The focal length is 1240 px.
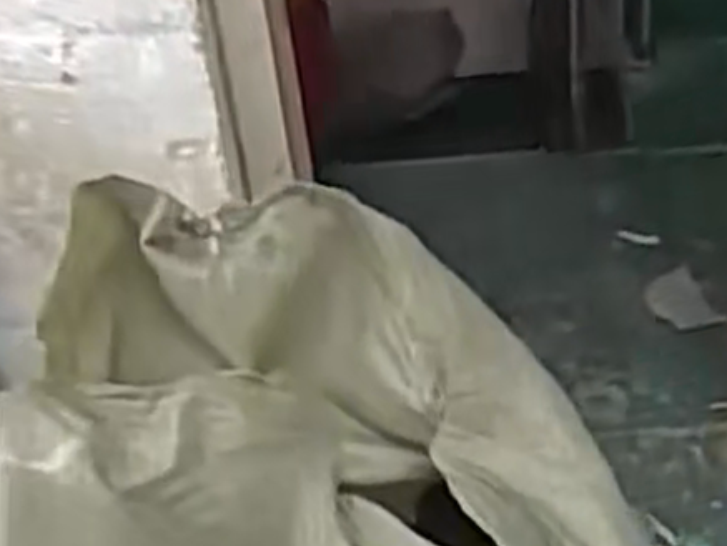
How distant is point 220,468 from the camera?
94.2 centimetres

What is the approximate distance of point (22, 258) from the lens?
6.039ft

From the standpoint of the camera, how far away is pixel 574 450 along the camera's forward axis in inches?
34.77

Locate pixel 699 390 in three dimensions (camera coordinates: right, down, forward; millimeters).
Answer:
(596, 209, 2150)

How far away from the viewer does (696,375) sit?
2.16 metres

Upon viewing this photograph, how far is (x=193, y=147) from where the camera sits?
1.65m

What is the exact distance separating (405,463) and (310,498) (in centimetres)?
11.7

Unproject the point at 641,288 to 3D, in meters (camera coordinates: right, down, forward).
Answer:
(0.549, 0.031, 2.414)

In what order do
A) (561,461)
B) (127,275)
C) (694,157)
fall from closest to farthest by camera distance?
1. (561,461)
2. (127,275)
3. (694,157)

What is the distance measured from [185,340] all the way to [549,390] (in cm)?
29.1

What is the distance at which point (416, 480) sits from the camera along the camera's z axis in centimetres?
103.6

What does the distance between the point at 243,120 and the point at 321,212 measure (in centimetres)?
73.4

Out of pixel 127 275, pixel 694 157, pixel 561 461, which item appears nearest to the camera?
pixel 561 461

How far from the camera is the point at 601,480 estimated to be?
2.911ft

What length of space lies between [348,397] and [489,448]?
0.534 feet

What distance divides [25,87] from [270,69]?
12.00 inches

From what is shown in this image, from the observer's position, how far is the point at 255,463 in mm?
940

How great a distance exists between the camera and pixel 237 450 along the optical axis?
93.9 cm

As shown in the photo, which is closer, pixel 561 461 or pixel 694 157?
pixel 561 461

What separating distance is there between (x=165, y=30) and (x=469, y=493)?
895mm

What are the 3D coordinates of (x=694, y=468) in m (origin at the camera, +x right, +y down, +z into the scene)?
(0.549, 0.327, 2.012)

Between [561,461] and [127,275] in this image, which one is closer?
[561,461]
